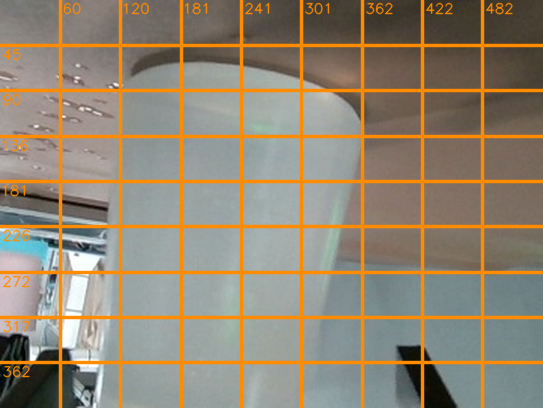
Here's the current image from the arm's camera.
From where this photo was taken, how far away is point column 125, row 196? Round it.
Roughly 15 centimeters from the viewpoint.
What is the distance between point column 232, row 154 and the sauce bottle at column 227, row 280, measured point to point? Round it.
It comes to 3 centimeters.
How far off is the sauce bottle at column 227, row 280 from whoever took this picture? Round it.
It's roughly 14 centimeters from the lens.
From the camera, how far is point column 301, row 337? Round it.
Maybe 15 centimeters.
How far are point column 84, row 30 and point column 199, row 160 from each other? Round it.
I get 4 centimeters.
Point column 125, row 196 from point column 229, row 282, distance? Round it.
About 4 centimeters, straight-line.
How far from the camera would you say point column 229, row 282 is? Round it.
Somewhere near 14 centimeters.
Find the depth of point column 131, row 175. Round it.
Its depth is about 15 centimeters.
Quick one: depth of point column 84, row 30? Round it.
Roughly 13 centimeters from the viewpoint.
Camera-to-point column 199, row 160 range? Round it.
Looks like 14 centimeters.
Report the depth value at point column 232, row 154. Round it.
Roughly 14 centimeters from the viewpoint.
